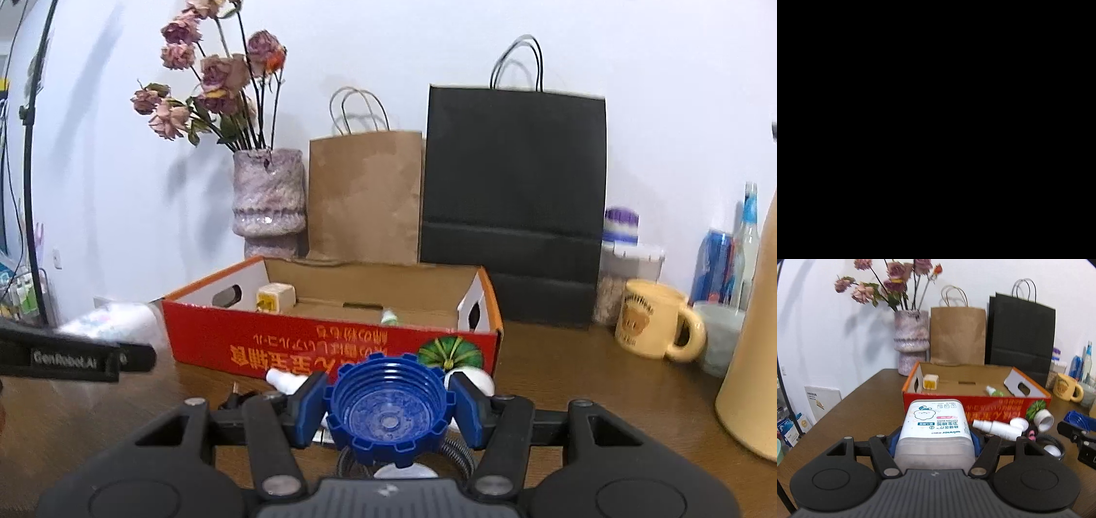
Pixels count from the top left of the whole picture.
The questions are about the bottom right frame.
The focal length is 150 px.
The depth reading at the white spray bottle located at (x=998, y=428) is 24.9 centimetres.
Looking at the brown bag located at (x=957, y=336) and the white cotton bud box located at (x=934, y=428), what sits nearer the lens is the white cotton bud box.
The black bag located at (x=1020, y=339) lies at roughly 43.1 centimetres from the camera.
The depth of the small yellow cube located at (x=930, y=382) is 42.9 centimetres.
